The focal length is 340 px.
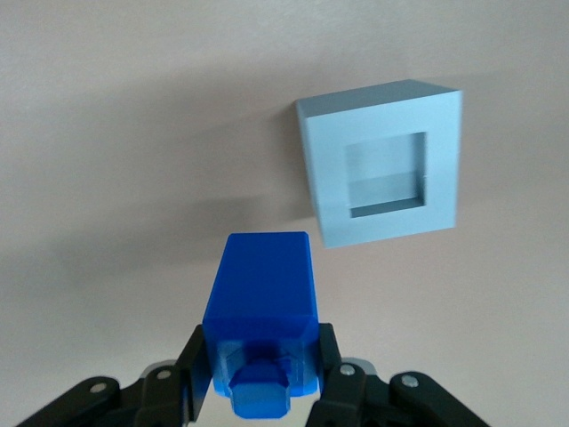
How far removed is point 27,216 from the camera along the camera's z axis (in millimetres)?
300

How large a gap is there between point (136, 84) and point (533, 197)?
359mm

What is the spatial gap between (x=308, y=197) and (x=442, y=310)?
0.201m

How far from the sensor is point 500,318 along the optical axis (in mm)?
381

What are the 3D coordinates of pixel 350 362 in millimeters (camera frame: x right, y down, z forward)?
(20, 48, 111)

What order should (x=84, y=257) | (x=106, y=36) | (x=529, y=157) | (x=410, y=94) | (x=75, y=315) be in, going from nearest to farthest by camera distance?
1. (x=410, y=94)
2. (x=106, y=36)
3. (x=529, y=157)
4. (x=84, y=257)
5. (x=75, y=315)

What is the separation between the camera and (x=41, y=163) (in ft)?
0.920

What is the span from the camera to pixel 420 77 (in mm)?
266

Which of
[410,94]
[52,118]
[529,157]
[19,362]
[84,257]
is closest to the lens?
[410,94]

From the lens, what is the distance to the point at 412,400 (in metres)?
0.091

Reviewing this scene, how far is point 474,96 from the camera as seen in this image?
27.4cm

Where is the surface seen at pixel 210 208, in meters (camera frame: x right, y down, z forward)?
(-0.070, -0.005, 0.305)

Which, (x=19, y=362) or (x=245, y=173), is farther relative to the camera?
(x=19, y=362)

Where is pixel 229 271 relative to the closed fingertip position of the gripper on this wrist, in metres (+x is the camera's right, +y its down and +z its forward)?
(-0.018, -0.026, 0.007)

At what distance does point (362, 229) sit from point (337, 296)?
14.6 cm

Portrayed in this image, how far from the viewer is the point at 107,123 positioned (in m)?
0.269

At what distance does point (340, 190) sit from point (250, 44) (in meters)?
0.130

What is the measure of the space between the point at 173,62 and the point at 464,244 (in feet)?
1.004

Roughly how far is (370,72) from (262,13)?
9.0 centimetres

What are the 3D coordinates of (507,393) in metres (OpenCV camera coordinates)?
(0.283, 0.232, 0.439)

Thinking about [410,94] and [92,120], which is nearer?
[410,94]

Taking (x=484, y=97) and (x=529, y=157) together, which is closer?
(x=484, y=97)

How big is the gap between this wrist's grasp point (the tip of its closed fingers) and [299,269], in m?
0.032

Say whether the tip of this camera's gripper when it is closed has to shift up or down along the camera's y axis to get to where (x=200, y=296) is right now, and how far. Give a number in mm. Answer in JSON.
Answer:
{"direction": "down", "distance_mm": 31}

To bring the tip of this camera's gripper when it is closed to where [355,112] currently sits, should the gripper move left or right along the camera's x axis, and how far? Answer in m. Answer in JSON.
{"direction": "right", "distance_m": 0.048}

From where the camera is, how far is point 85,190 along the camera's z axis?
29.3 cm

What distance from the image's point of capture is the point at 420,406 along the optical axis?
0.088 metres
